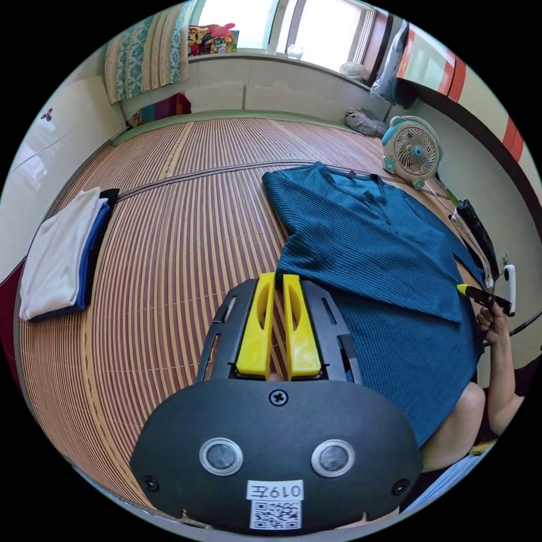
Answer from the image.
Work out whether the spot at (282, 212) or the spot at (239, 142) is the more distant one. the spot at (239, 142)
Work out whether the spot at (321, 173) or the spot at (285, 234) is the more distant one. the spot at (321, 173)
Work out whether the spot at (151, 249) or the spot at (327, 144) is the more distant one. the spot at (327, 144)
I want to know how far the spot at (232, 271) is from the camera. about 0.205 m
